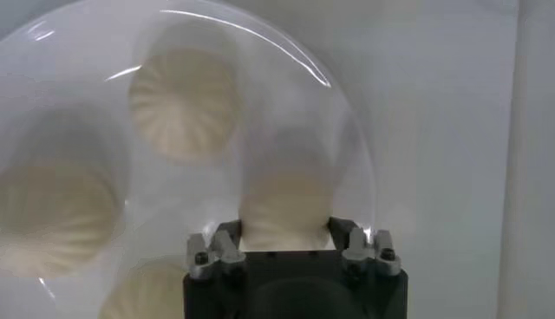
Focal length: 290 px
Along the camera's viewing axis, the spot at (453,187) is twenty-nine centimetres out.
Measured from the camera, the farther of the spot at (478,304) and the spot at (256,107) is the spot at (478,304).
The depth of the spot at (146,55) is twenty-one centimetres.
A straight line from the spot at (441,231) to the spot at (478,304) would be nine centimetres long.
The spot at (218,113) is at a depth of twenty-one centimetres.
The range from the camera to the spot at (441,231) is twenty-nine centimetres.
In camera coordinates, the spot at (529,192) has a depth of twenty-nine centimetres.
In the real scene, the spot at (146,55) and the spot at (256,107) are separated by nine centimetres, point to point.
